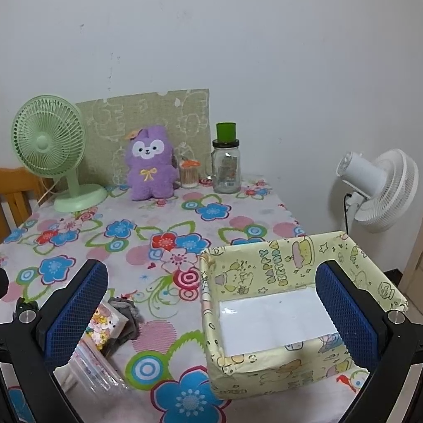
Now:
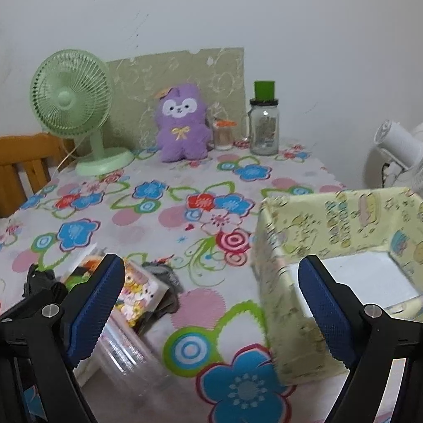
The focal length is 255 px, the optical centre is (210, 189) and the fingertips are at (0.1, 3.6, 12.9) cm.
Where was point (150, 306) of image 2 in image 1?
[113, 334]
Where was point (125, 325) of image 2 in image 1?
[94, 348]
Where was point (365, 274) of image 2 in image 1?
[300, 308]
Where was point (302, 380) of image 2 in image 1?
[233, 396]
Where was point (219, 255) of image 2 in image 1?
[175, 291]
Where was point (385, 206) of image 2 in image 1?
[320, 250]
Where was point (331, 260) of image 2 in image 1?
[271, 296]
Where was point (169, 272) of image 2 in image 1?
[130, 306]
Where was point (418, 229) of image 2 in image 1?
[350, 269]
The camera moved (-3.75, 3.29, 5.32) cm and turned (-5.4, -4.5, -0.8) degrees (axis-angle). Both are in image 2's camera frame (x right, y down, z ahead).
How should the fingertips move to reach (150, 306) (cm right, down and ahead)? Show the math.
In image 1: (113, 334)
Lens distortion: too large to triangulate
Estimated depth: about 20.6 cm
Right of the camera: about -5.4 cm
Down from the camera: about 10.4 cm
From the fingertips = (right, down, depth) - fingertips = (-5.4, 10.4, 20.6) - (0.1, 3.6, 12.9) = (-5.5, 6.8, 7.7) cm
Would closing now pinch that exact spot? no
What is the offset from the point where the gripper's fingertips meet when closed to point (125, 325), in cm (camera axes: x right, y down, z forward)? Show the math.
In image 1: (94, 348)
Lens distortion: too large to triangulate
Estimated depth: about 18.3 cm
Right of the camera: about -7.1 cm
Down from the camera: about 11.3 cm
From the fingertips = (right, down, depth) - fingertips = (-7.1, 11.3, 18.3) - (0.1, 3.6, 12.9) = (-7.2, 7.7, 5.4) cm
Would closing now pinch that exact spot? no
